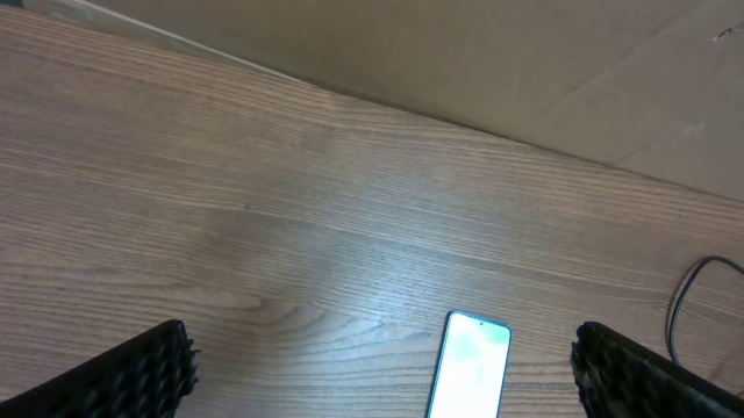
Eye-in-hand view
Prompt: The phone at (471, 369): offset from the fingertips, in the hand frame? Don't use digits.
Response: right: eleven centimetres / down: twenty-six centimetres / forward: twenty-two centimetres

